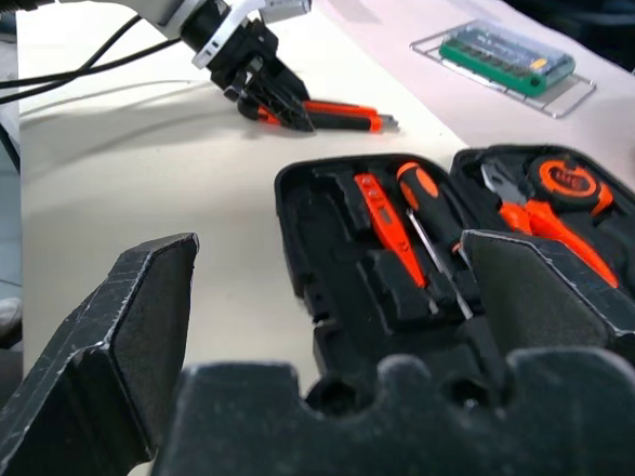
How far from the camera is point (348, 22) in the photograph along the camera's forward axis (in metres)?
0.62

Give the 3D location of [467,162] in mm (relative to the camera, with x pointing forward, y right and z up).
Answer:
(354, 123, 62)

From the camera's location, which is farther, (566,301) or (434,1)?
(434,1)

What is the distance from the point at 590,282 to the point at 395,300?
18.6cm

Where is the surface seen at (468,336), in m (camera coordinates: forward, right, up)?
(0.235, 0.082, -0.054)

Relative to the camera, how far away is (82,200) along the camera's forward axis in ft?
0.96

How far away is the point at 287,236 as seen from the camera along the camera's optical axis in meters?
0.27

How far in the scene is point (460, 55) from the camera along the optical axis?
21.32 inches

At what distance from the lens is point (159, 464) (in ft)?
0.13

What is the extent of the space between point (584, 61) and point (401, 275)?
1.879ft

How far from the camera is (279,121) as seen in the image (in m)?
0.39

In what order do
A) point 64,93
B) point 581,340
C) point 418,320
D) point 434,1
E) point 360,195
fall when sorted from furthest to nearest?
point 434,1 → point 64,93 → point 360,195 → point 418,320 → point 581,340

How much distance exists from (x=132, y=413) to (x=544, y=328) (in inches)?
2.61

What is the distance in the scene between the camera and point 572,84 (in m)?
0.56

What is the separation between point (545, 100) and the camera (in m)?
0.52

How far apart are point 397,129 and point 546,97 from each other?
232mm

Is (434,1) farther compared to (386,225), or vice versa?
(434,1)

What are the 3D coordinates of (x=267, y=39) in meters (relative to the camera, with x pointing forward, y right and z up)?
(0.352, -0.041, 0.165)

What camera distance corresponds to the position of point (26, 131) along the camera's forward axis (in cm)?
33.6

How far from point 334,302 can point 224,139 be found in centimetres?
19.6

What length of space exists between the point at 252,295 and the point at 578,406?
0.23 meters

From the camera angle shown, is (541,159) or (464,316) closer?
(464,316)

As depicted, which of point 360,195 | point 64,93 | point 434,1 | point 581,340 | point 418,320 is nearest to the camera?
point 581,340
